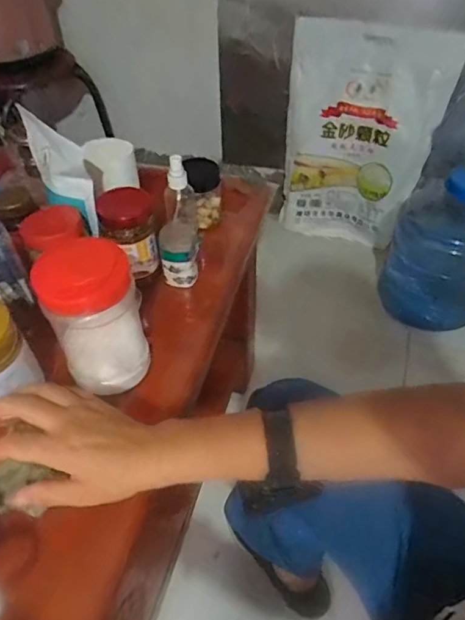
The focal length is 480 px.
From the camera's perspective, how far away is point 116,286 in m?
0.44

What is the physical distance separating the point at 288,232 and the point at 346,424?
1118 mm

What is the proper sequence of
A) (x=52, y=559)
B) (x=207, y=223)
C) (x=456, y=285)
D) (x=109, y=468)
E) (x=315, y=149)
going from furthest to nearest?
(x=315, y=149), (x=456, y=285), (x=207, y=223), (x=52, y=559), (x=109, y=468)

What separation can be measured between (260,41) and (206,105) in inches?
13.89

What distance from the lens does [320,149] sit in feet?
4.32

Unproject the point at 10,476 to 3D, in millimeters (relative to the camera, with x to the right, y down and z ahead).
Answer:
(-192, 145, 403)

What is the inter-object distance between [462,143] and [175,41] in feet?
2.72

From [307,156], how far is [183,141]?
555 millimetres

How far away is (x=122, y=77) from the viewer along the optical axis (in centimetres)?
157.9

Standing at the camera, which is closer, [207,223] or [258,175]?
[207,223]

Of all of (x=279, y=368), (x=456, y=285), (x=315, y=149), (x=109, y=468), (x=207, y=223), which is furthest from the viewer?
(x=315, y=149)

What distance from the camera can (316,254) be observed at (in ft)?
4.61

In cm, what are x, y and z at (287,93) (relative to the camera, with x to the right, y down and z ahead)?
(14.6, -57.1, 130.3)

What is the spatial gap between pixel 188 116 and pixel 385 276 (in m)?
0.88

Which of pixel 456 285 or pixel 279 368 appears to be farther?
pixel 279 368

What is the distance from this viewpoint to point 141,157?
4.919 ft

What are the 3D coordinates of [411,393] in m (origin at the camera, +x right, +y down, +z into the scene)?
(0.142, 0.066, 0.378)

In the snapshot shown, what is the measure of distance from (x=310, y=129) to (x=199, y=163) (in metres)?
0.71

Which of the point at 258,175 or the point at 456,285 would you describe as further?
the point at 258,175

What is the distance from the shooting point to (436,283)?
3.611 ft

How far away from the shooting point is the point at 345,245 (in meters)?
1.43

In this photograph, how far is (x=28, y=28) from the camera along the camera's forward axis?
46.83 inches

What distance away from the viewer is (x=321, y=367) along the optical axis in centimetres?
121.7
